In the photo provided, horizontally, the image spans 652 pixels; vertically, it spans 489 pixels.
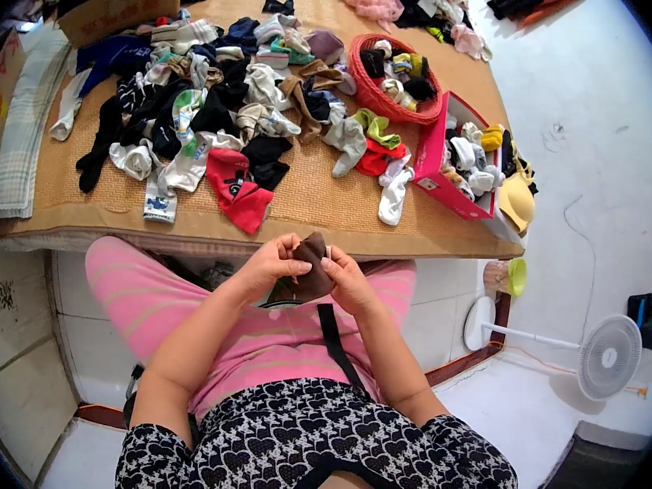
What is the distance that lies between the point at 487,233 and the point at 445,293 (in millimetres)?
639

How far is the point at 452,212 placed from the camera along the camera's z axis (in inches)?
25.98

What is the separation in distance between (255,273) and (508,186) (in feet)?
2.375

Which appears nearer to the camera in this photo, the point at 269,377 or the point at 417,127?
the point at 269,377

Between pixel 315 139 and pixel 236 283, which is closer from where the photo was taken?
pixel 236 283

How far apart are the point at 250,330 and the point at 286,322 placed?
70 millimetres

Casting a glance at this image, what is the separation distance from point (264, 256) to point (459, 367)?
1513 millimetres

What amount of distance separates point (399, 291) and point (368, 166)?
0.305 m

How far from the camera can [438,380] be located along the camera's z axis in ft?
3.845

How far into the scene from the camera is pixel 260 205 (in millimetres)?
428

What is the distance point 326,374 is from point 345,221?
307 mm

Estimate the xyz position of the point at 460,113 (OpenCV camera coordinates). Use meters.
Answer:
(0.414, -0.398, 0.614)

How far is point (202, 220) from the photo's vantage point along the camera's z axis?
1.377ft

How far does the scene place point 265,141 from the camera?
1.454 ft

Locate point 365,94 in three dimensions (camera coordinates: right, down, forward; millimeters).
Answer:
(91, -339, 492)

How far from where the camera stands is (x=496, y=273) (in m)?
1.316

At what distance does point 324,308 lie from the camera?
0.493 meters

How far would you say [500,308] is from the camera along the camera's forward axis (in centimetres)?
140.1

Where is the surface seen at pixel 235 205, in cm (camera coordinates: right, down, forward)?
(-15.9, -6.8, 41.8)

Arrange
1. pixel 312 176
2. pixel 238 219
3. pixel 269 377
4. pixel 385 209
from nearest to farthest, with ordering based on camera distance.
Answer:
pixel 269 377 → pixel 238 219 → pixel 312 176 → pixel 385 209

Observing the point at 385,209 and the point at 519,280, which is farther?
the point at 519,280

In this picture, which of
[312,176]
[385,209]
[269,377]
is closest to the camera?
[269,377]

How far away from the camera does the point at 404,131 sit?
64.4cm
